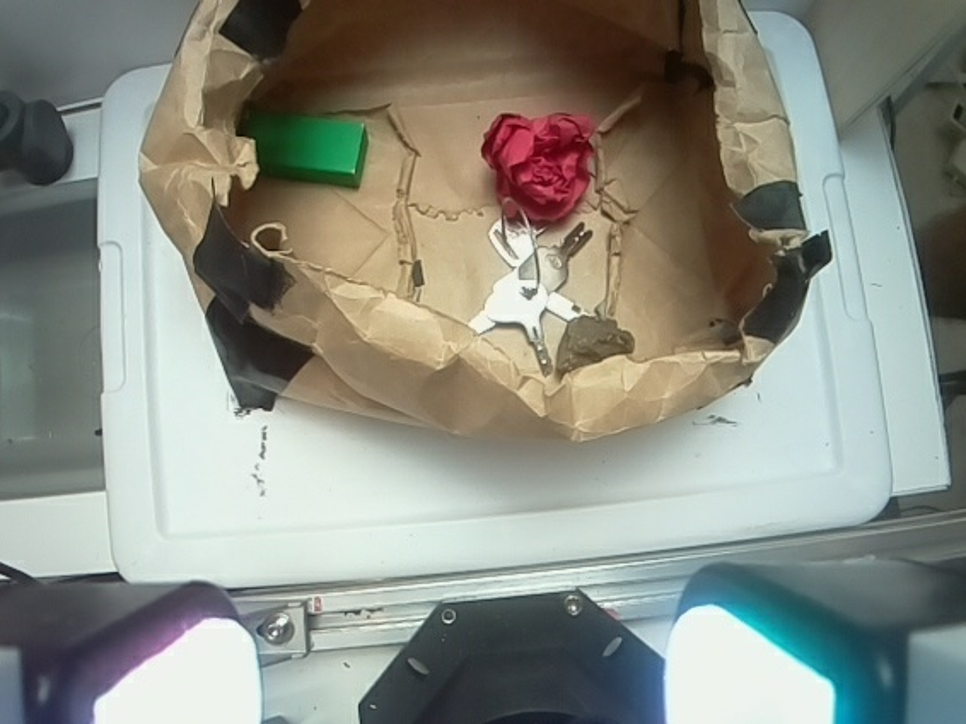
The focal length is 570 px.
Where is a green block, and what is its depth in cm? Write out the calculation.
Pixel: (306, 149)
Opposite edges: (298, 180), (306, 117)
Size in the image = sqrt((306 - 298)^2 + (180 - 117)^2) = 64 px
True size: about 3.4 cm
Depth = focal length * true size / size in the image = 570 * 3.4 / 64 = 30.3 cm
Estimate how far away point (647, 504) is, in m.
0.294
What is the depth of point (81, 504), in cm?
30.0
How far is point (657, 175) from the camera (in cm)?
29.6
